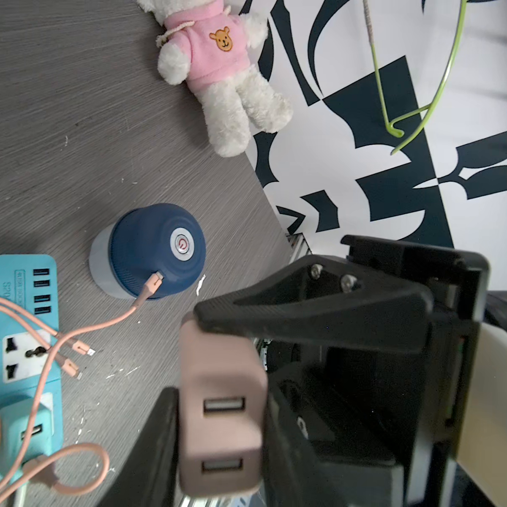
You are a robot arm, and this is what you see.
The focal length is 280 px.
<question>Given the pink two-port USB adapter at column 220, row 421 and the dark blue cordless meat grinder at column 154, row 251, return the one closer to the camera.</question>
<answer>the pink two-port USB adapter</answer>
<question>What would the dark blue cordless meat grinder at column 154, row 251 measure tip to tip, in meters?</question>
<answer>0.127 meters</answer>
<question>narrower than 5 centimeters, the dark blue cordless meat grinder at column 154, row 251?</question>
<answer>no</answer>
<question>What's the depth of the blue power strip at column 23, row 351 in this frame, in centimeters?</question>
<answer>22.7 centimeters</answer>
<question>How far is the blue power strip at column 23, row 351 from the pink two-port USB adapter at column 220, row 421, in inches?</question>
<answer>8.6 inches</answer>
